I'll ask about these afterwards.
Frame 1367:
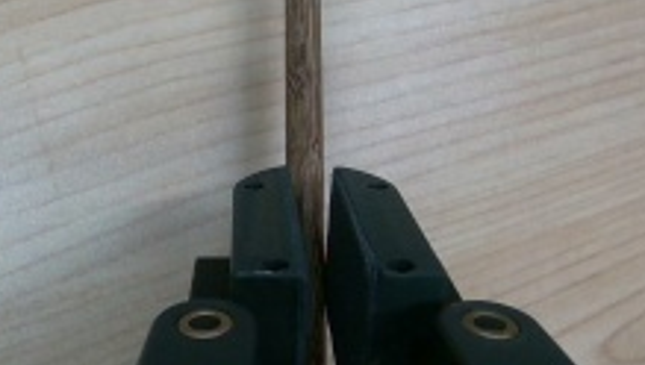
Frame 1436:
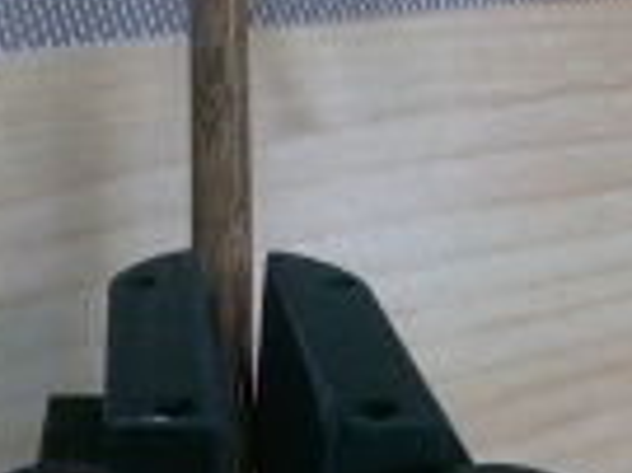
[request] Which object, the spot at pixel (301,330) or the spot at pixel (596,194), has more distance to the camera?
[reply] spot at pixel (596,194)
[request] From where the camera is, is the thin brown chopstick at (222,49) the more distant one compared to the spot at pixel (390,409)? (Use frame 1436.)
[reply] yes
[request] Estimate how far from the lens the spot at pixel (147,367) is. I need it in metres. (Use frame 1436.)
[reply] 0.083
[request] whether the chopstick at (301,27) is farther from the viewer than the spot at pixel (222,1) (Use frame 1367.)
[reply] no
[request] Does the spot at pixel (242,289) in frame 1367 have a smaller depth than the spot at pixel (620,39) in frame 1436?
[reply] yes
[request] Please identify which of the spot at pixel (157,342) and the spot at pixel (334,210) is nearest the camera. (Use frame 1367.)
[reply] spot at pixel (157,342)
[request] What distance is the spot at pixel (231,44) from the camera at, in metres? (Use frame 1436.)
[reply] 0.110
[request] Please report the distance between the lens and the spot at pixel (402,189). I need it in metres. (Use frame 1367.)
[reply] 0.140
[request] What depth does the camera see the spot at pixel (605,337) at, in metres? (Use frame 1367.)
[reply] 0.140
